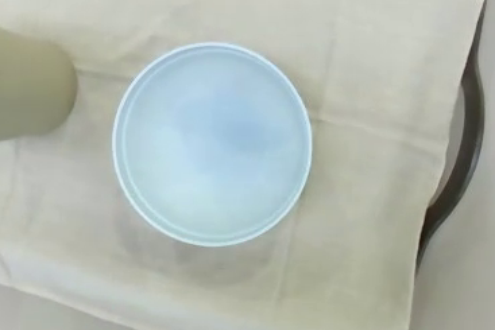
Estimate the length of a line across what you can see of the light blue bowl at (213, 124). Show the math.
Real size ≈ 12.1 cm
Edge pixels: (212, 43), (212, 245)
Apparent size = 245 - 43 = 202 px
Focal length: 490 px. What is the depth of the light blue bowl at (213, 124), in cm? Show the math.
Depth = focal length * real size / apparent size = 490 * 12.1 / 202 = 29.4 cm
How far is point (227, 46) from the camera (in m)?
0.276
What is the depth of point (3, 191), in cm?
34.9
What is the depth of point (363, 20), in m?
0.289
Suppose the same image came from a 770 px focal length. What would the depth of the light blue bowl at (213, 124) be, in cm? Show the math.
Depth = focal length * real size / apparent size = 770 * 12.1 / 202 = 46.1 cm
